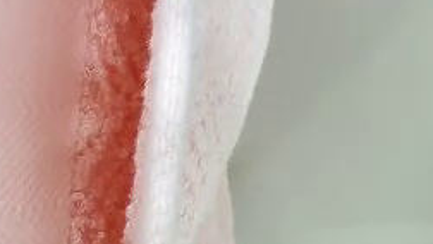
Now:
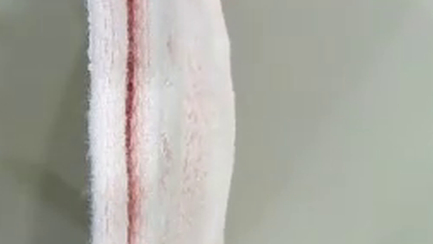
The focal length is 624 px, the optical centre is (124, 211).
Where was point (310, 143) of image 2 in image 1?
[322, 53]
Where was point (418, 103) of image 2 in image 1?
out of view
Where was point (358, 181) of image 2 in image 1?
[374, 95]
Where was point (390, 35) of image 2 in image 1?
out of view
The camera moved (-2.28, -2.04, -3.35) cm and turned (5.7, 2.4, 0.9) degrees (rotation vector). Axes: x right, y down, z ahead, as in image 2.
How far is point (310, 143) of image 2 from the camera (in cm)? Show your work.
In image 1: (322, 53)
Lens distortion: too large to triangulate
Estimated depth ≈ 48.9 cm
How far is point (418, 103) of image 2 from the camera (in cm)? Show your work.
In image 1: out of view, so can't triangulate
Estimated depth ≈ 45.7 cm
